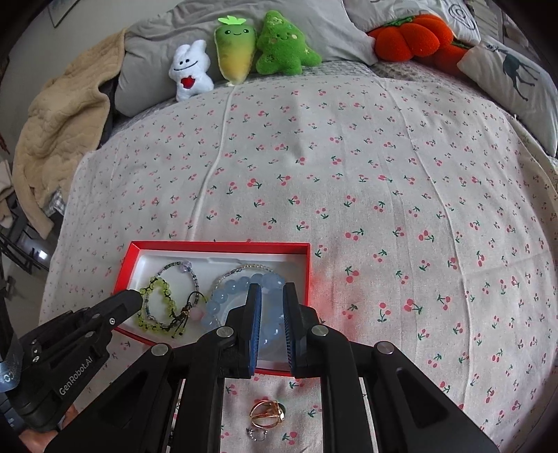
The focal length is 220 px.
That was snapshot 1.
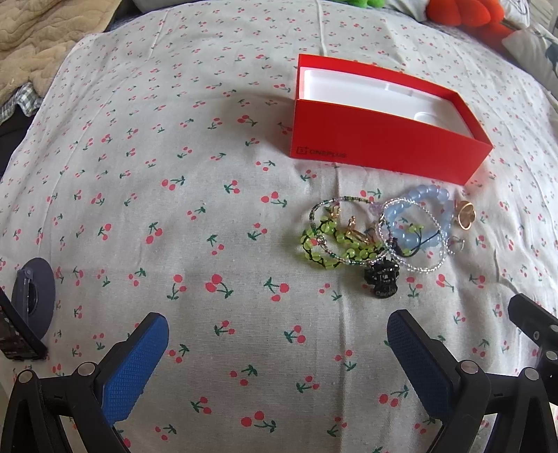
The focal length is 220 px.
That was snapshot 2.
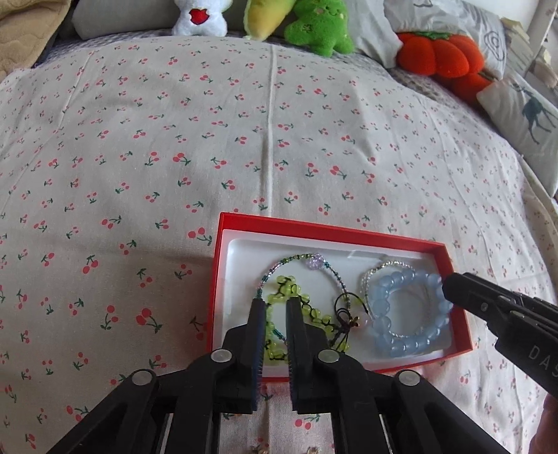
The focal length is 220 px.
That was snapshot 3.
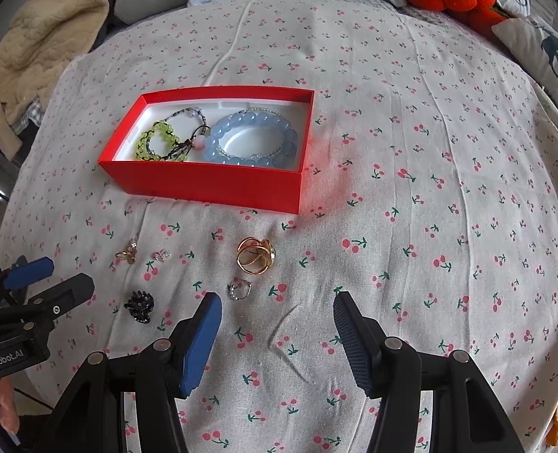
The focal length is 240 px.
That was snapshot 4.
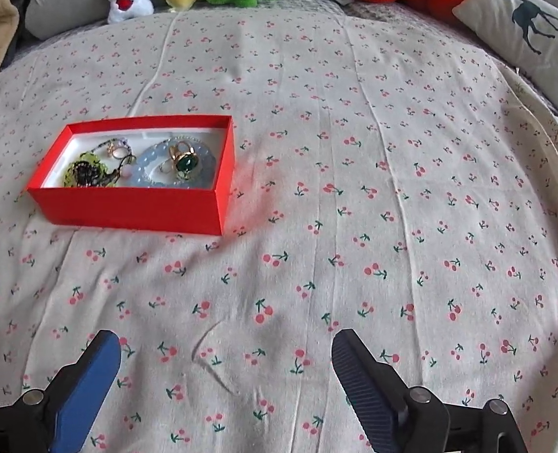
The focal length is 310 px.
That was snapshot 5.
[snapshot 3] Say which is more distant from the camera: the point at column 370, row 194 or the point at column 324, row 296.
point at column 370, row 194

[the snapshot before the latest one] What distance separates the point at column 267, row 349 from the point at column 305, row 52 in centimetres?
36.0

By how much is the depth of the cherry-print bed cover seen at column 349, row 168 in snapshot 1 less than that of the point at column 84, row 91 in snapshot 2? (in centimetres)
7.8

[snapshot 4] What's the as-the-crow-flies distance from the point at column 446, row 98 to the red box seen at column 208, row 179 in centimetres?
33.1

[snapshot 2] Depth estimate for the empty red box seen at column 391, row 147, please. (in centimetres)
18.5

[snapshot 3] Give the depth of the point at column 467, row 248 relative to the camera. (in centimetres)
26.1

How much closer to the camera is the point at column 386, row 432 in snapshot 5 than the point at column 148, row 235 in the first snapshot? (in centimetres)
19.8

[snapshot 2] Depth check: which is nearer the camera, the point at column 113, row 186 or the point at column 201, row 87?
point at column 113, row 186

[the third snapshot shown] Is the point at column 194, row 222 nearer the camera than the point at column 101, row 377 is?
nope

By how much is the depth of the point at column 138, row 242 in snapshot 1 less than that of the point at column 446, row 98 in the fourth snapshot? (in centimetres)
5.5

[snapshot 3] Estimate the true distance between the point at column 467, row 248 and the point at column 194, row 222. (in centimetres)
31.3

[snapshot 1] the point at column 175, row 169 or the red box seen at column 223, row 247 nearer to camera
red box seen at column 223, row 247

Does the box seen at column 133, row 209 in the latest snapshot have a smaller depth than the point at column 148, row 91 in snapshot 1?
yep

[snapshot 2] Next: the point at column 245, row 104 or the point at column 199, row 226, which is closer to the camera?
point at column 199, row 226

